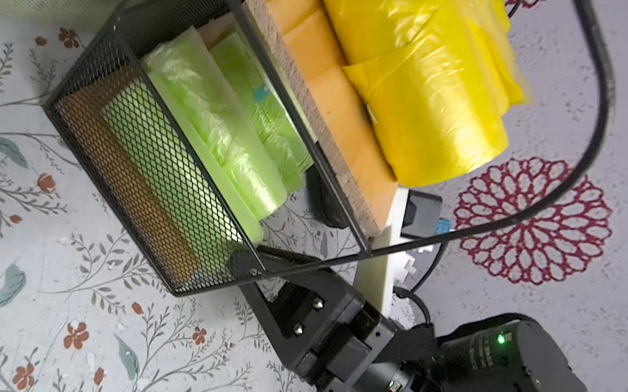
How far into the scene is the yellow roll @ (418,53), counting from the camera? 19 cm
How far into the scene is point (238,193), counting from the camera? 28 cm
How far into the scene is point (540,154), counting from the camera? 64 cm
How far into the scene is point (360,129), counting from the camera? 20 cm
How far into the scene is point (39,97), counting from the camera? 22 cm
